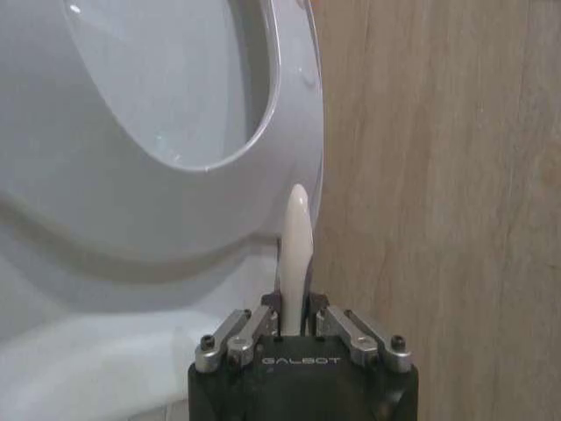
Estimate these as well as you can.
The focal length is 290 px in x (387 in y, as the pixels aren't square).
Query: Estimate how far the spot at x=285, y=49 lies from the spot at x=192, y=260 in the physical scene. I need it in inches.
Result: About 8.2 inches.
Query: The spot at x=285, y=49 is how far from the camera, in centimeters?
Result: About 33.6 centimeters.
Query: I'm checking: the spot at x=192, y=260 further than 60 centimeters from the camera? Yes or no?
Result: No.
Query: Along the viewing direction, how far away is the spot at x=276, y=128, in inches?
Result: About 12.2 inches.
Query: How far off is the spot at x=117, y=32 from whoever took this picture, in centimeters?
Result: About 28.5 centimeters.
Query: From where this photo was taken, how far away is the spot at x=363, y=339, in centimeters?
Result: About 12.8 centimeters.
